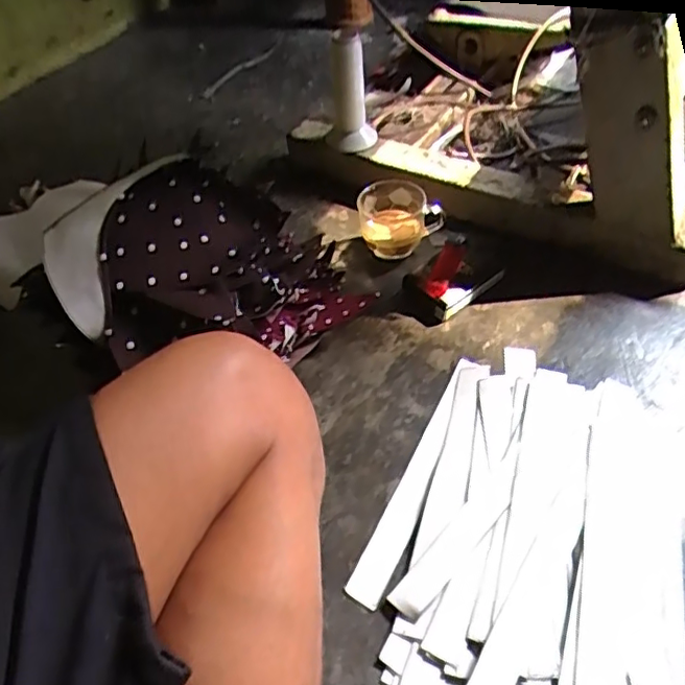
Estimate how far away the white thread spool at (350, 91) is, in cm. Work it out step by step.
Endpoints: (355, 31), (351, 154)
Actual span: about 14.3 cm
Apparent span = sqrt((355 - 351)^2 + (154 - 31)^2) = 123 px
Focal length: about 630 px
Distance from the camera = focal length * actual span / apparent span = 630 * 14.3 / 123 = 73.2 cm
